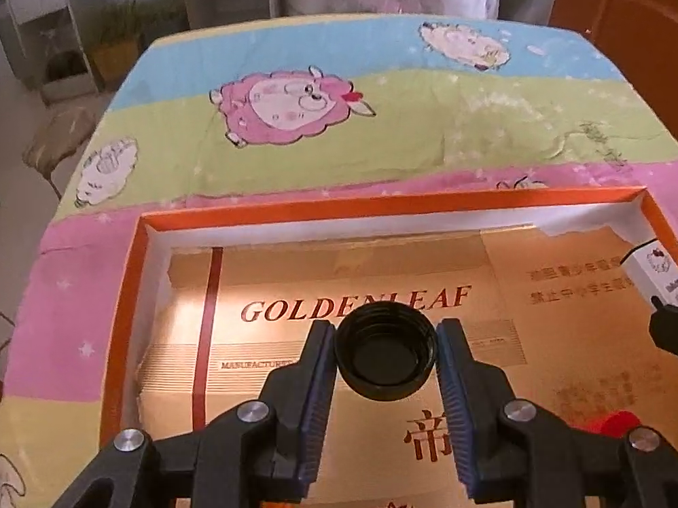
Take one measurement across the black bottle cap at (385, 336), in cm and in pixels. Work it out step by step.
Real size ≈ 3.1 cm
Edge pixels: (385, 301), (385, 401)
Size in the image = 401 - 301 = 100 px
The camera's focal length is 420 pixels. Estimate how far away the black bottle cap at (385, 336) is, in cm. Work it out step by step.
Depth = focal length · real size / size in the image = 420 · 3.1 / 100 = 13.0 cm
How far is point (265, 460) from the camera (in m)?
0.065
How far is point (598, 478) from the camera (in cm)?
5.8
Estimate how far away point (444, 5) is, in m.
1.206
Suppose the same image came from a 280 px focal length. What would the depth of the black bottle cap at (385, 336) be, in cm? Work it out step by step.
Depth = focal length · real size / size in the image = 280 · 3.1 / 100 = 8.7 cm
